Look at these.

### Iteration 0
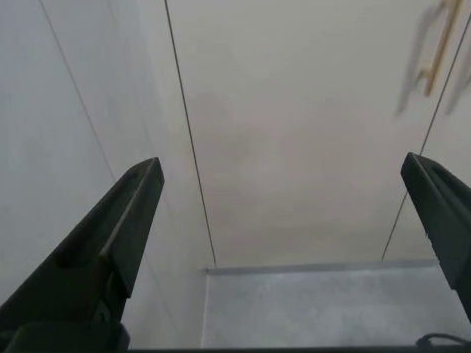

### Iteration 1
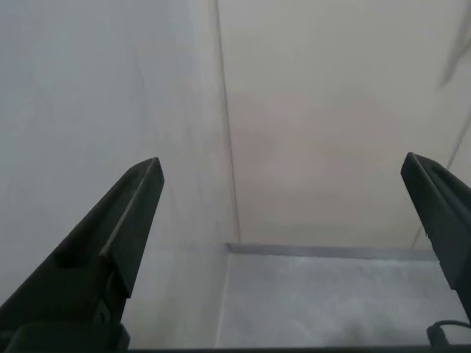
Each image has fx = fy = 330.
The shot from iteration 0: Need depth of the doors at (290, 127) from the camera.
19.6 inches
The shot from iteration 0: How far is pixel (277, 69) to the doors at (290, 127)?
3.8 inches
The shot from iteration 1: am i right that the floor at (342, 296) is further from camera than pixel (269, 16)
yes
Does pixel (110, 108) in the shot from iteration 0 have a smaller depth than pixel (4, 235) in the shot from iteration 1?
no
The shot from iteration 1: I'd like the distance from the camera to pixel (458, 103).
18.3 inches
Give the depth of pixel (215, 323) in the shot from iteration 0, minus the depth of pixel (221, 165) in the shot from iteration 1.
6.6 inches
